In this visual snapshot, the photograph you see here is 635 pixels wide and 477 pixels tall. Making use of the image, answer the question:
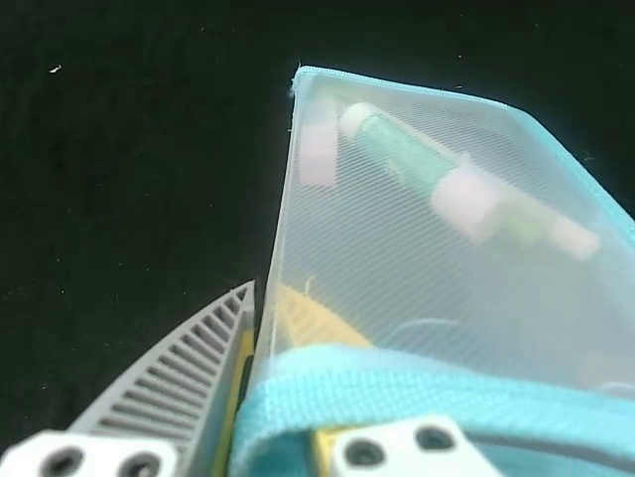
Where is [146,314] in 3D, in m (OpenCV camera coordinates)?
(-0.093, 0.047, 0.262)

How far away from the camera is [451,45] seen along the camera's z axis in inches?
12.73

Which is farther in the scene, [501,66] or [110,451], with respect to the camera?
[501,66]

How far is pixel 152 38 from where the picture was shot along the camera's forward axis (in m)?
0.298

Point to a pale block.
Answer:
[317, 149]

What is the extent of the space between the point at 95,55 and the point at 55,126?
54 mm

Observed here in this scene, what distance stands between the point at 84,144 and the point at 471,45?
271mm

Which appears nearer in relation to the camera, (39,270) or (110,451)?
(110,451)

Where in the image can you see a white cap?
[465,204]

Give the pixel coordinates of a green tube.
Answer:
(397, 149)

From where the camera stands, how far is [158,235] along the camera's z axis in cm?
27.1

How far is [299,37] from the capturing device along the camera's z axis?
1.019ft

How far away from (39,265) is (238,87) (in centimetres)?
16.2

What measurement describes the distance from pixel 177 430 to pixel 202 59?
268 millimetres

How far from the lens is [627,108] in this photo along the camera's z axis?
32.4 cm

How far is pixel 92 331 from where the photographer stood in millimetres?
258

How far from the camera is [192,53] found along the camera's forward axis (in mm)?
299

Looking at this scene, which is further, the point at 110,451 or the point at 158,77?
the point at 158,77

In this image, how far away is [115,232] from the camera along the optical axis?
0.882 ft

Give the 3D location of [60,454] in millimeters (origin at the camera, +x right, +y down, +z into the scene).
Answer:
(-37, 34, 68)
